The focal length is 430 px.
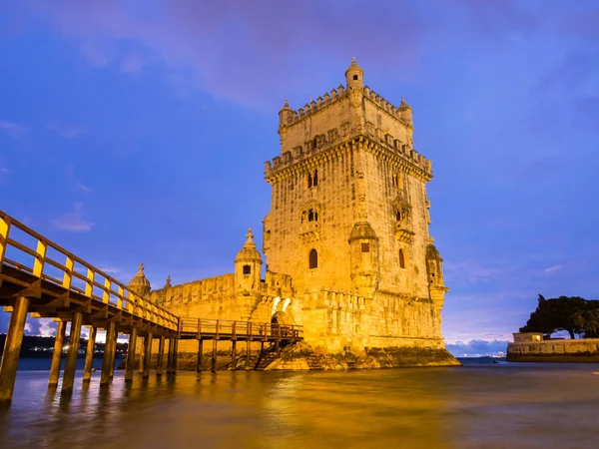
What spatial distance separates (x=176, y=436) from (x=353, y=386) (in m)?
10.3

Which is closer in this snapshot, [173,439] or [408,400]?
[173,439]

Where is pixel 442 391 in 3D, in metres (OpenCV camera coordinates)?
(4.90, 5.71, 14.76)

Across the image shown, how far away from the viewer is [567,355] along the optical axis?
189ft

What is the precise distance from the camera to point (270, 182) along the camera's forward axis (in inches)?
1655

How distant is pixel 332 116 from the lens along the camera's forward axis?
128 ft

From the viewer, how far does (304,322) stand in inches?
1187

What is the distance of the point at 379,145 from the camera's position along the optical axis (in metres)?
36.4

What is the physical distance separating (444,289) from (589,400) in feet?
92.5

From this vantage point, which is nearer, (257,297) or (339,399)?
(339,399)

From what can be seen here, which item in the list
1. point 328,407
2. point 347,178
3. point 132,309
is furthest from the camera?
point 347,178

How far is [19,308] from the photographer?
35.6 feet

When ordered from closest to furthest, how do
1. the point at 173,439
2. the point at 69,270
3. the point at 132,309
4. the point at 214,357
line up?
the point at 173,439
the point at 69,270
the point at 132,309
the point at 214,357

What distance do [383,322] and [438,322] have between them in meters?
9.09

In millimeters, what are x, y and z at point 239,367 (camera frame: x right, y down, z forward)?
(-4182, 9920, 29906)

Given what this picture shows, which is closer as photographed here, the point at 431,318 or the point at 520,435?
the point at 520,435

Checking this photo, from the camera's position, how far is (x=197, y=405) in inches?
432

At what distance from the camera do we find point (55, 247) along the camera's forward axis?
492 inches

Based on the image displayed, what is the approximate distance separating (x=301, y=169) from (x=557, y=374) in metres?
24.6

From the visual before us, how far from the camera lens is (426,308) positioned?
3844cm

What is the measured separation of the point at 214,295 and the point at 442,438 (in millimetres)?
29625

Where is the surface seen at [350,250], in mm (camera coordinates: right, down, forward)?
(3929, 2021, 33000)

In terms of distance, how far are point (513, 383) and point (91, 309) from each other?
17517 millimetres
